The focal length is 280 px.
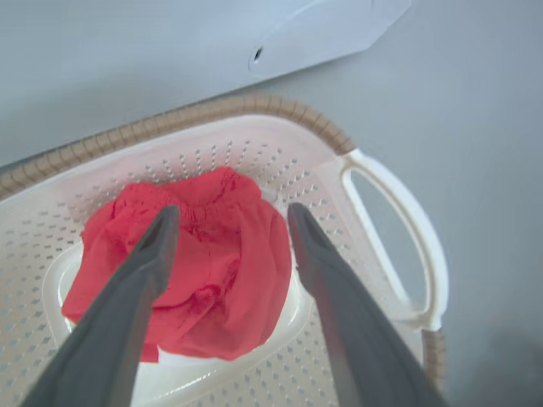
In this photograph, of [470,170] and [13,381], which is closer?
[13,381]

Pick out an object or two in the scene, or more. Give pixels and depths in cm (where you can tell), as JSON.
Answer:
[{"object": "basket", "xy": [242, 105], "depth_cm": 16.8}, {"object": "red clothes", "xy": [220, 294]}]

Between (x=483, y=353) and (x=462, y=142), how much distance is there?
0.260 metres

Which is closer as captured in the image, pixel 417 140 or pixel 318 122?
pixel 318 122

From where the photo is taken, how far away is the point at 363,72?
356mm

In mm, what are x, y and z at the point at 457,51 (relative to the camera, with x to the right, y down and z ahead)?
(248, -204, 387)

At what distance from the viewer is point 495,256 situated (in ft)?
1.216

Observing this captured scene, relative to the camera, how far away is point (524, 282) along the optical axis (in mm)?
376

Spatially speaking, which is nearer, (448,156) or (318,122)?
(318,122)

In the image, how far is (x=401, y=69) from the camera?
368 millimetres

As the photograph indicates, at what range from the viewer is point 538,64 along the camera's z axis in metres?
0.412

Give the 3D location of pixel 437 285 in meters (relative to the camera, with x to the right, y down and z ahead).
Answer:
(0.098, 0.049, 0.177)

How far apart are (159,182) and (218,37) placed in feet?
0.390

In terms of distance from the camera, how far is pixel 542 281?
0.382 meters

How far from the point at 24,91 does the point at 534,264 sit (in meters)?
0.565

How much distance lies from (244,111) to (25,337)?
0.241 m

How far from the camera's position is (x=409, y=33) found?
376mm

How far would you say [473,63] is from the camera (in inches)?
15.38
